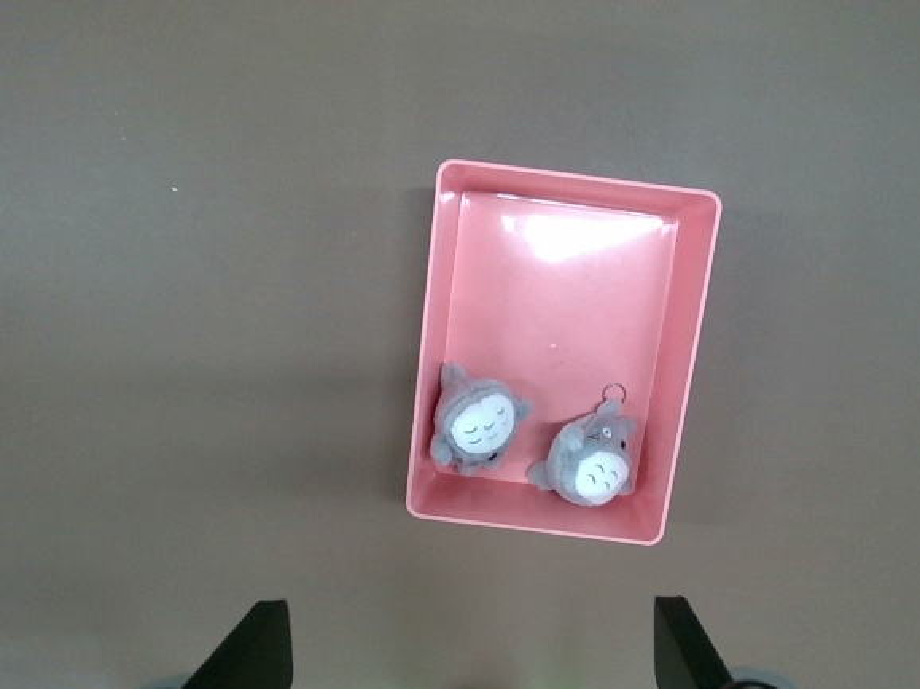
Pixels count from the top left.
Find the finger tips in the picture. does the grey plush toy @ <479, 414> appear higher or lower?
Higher.
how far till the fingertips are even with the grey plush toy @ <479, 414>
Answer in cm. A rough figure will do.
Approximately 43 cm.
